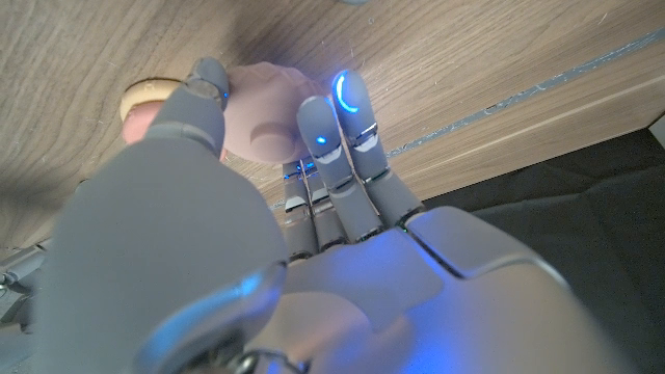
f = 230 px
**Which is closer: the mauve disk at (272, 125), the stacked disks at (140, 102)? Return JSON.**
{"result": "mauve disk"}

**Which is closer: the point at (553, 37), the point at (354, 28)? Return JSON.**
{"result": "point at (354, 28)"}

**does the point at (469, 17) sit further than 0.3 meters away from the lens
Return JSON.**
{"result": false}

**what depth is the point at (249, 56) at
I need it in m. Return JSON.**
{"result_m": 0.189}

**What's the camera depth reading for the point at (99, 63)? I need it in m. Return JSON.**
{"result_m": 0.177}

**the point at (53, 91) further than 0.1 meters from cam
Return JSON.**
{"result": true}

